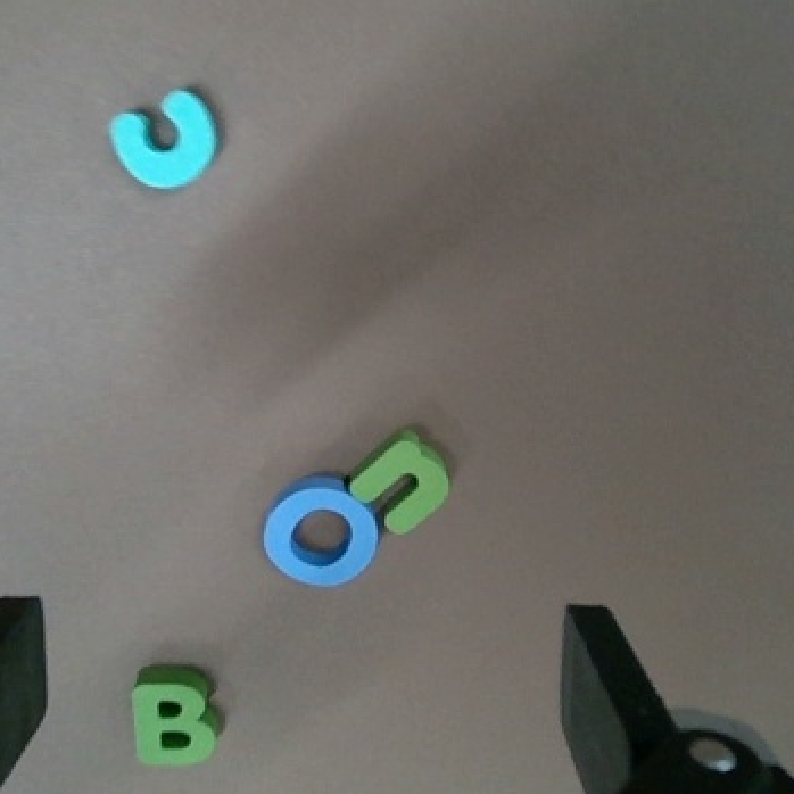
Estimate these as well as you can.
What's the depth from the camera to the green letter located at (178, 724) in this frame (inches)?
I'd say 10.8 inches.
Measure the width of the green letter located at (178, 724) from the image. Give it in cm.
Looks like 2.7 centimetres.
